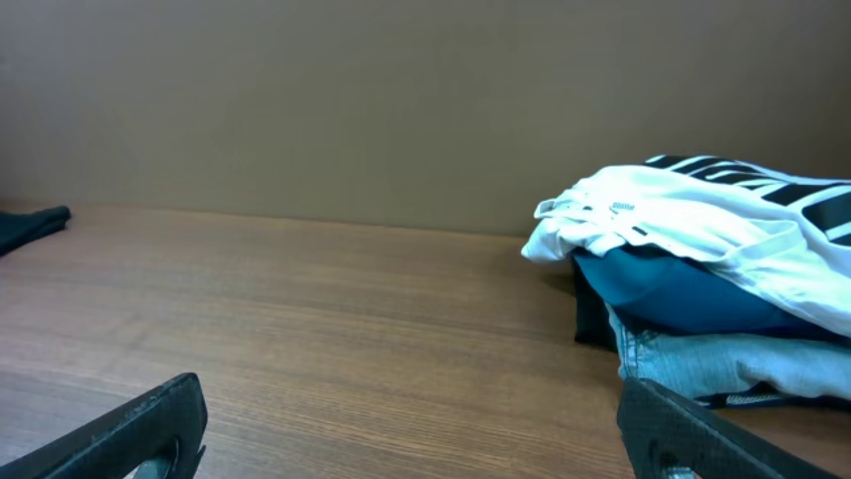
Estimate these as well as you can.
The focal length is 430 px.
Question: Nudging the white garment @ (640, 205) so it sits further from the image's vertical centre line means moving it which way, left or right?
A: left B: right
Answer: B

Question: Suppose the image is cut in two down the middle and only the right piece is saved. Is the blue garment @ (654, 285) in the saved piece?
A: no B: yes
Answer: B

